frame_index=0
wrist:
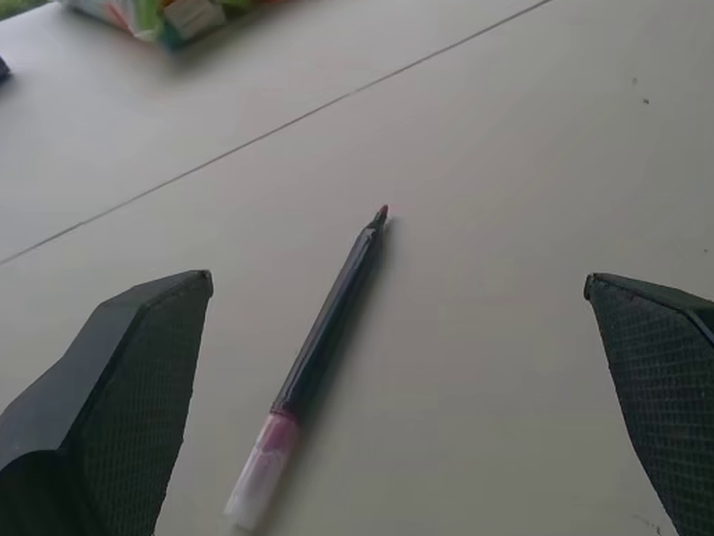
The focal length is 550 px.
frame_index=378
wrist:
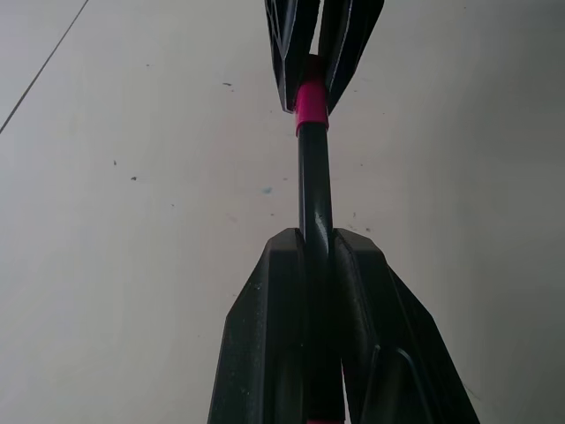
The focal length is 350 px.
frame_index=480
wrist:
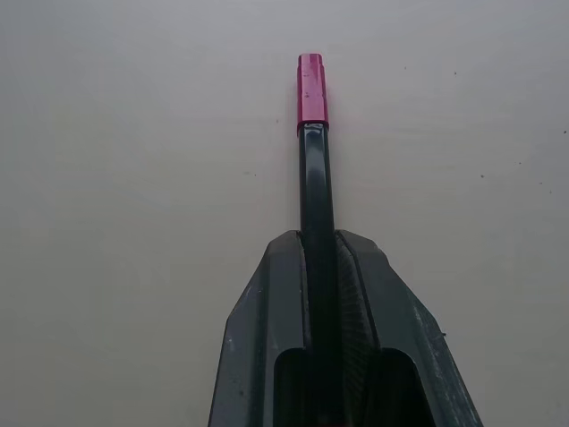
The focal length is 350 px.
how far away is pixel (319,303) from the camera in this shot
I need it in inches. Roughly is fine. ~3 inches.
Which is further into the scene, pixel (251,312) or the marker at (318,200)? The marker at (318,200).
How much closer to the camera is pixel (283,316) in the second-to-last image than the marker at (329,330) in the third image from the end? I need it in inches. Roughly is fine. 6 inches.
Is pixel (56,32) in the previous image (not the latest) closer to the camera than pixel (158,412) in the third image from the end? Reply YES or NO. NO.
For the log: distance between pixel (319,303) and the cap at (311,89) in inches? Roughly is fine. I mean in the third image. ~3 inches.
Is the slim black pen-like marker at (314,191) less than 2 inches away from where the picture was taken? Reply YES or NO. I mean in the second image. NO.
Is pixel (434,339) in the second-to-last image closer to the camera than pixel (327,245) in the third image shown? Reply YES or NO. YES.
